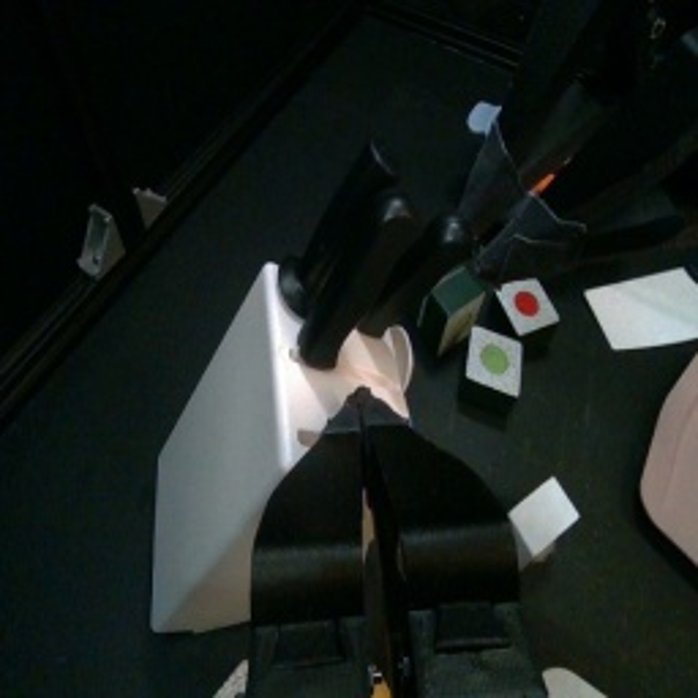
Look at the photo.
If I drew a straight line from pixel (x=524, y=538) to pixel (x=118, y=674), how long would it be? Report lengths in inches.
Approximately 10.3 in.

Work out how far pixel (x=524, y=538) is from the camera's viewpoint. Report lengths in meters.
Approximately 0.269 m.

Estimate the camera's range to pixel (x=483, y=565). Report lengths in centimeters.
Approximately 5.3 cm.

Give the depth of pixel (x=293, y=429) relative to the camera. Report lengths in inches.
Approximately 5.9 in.

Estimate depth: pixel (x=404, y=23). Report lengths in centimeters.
Approximately 63.0 cm.

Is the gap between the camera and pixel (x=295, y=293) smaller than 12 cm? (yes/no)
No.

